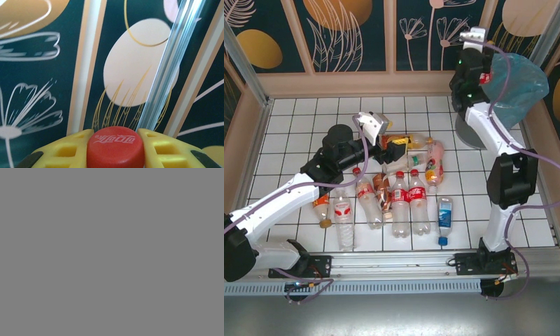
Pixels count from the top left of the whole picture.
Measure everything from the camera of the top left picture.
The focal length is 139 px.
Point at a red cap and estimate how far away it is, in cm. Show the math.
Pixel: (115, 145)
Edges: (87, 147), (143, 147)
Apparent size = 143 - 87 = 56 px
True size ≈ 2.8 cm
Distance = focal length * true size / apparent size = 139 * 2.8 / 56 = 7.0 cm
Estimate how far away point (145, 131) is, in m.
0.083
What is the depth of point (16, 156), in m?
0.301
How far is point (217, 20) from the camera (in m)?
0.322
